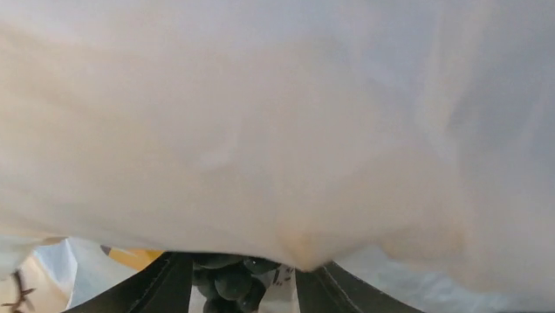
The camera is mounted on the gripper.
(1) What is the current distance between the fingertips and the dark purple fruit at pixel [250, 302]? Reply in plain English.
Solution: 0.02 m, roughly.
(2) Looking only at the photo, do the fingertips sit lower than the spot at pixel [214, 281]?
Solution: No.
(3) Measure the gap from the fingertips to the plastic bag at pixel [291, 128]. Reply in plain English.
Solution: About 0.06 m.
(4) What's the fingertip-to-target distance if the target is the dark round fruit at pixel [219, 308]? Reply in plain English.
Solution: Roughly 0.03 m.
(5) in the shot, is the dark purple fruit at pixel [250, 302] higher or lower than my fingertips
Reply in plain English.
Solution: The dark purple fruit at pixel [250, 302] is lower in the shot.
